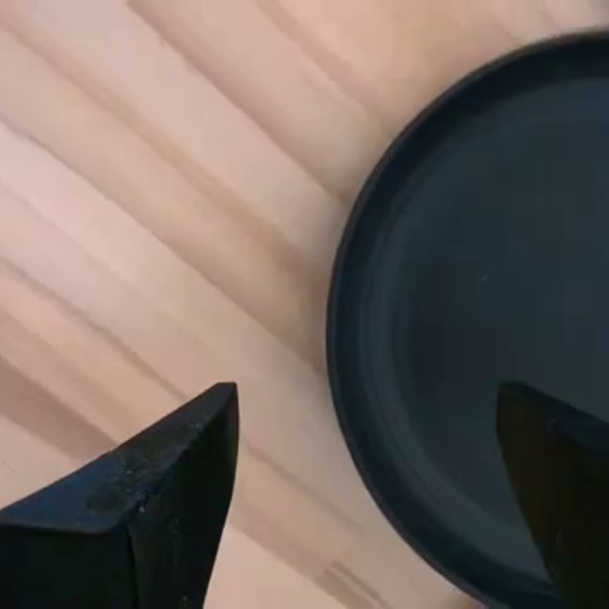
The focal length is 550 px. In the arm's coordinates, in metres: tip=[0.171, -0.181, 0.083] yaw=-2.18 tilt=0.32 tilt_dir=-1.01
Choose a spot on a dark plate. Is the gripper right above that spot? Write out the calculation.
Dark plate: at (598, 305)
Where the gripper would land: (323, 348)
Offset right in the picture ≈ 0.105 m
Offset up in the picture ≈ 0.014 m
Picture right, in the arm's axes = (cos(yaw), sin(yaw)) = (cos(-2.18), sin(-2.18)) = (-0.572, -0.820)
Picture up, in the arm's axes = (-sin(yaw), cos(yaw)) = (0.820, -0.572)
Move = offset right × picture right + offset up × picture up = 0.105 × (-0.572, -0.820) + 0.014 × (0.820, -0.572) = (-0.049, -0.094) m
Target = tip + move = (0.171, -0.181) + (-0.049, -0.094) = (0.122, -0.275) m
Length of the move = √((-0.049)² + (-0.094)²) = 0.106 m
Lined up (within 0.02 m)? 0.106 ≥ 0.02, so no
